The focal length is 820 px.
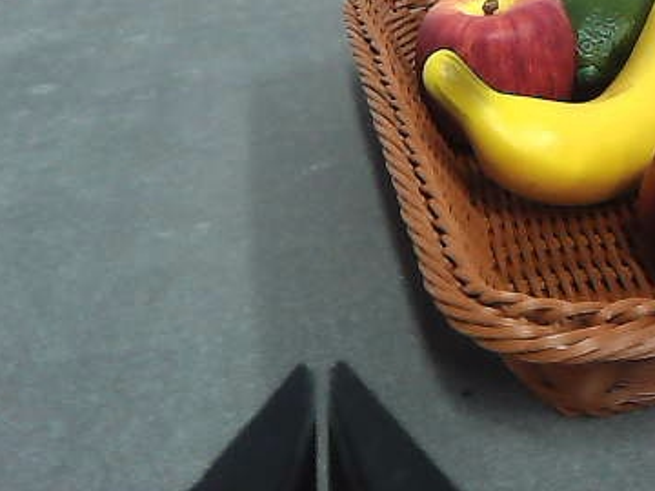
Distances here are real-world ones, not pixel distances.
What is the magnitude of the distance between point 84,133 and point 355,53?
0.179 metres

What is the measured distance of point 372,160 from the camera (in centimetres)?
40.3

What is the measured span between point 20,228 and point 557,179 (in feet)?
0.806

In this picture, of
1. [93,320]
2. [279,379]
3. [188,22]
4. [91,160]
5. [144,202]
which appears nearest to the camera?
[279,379]

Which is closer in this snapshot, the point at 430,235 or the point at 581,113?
the point at 430,235

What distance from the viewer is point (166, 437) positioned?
0.278 metres

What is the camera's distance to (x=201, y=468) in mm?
266

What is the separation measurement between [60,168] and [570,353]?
1.007 feet

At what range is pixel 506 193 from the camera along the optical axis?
1.139 ft

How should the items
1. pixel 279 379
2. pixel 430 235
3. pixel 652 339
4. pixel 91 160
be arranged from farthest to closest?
pixel 91 160 → pixel 279 379 → pixel 430 235 → pixel 652 339

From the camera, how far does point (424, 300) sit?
316 mm

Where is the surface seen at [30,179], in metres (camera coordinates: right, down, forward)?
(-0.154, -0.035, 0.427)

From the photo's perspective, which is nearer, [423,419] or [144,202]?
[423,419]

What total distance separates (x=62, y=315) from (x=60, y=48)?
0.309 metres

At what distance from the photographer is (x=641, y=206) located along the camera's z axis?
290 millimetres

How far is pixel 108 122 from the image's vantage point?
0.469 m

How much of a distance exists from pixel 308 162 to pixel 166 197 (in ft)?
0.235

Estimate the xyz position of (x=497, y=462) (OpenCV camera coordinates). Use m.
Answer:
(0.051, 0.065, 0.255)

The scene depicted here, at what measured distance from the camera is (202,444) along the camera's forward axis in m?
0.273

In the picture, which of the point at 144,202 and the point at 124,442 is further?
the point at 144,202

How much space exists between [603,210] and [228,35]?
0.319 metres

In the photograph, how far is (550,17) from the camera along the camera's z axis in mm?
340

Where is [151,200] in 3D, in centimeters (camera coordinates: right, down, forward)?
(-8.4, -2.2, 39.6)
